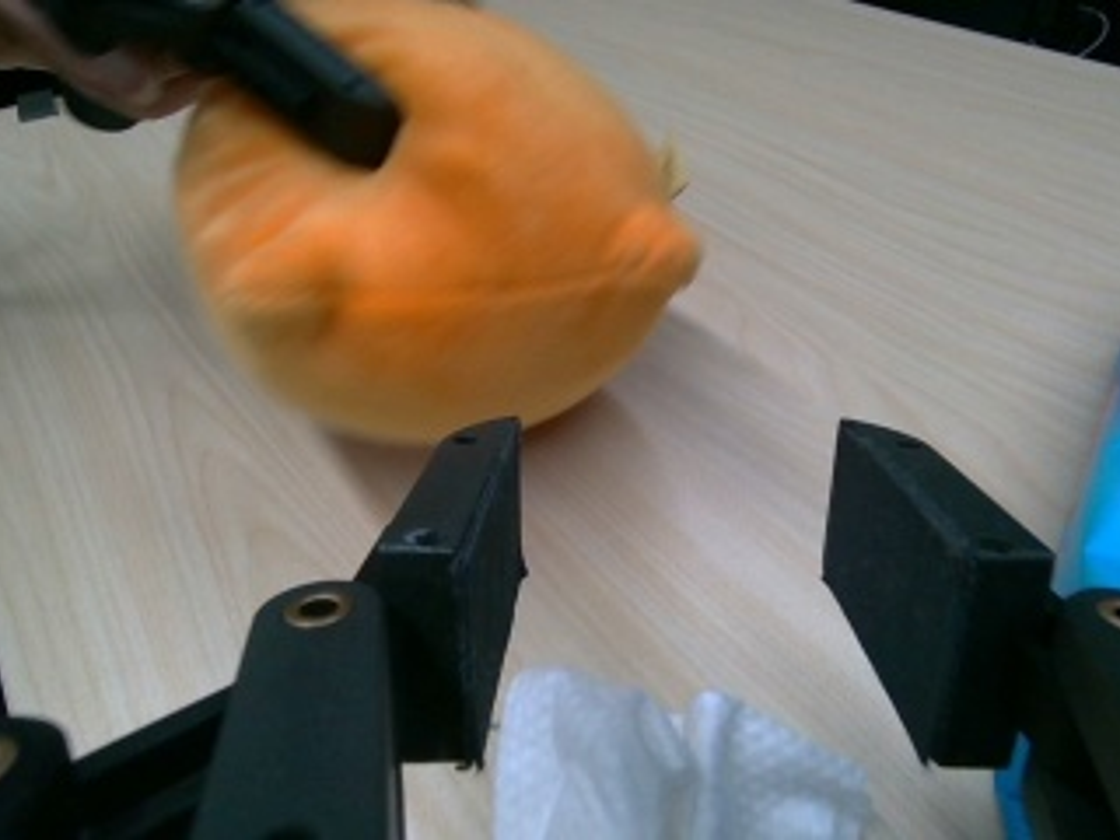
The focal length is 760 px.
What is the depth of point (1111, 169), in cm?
36.0
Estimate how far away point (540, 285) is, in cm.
17.4
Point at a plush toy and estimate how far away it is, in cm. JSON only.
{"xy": [439, 264], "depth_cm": 16.9}
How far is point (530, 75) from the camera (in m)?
0.180
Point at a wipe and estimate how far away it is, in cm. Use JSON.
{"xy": [666, 761], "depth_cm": 13.2}
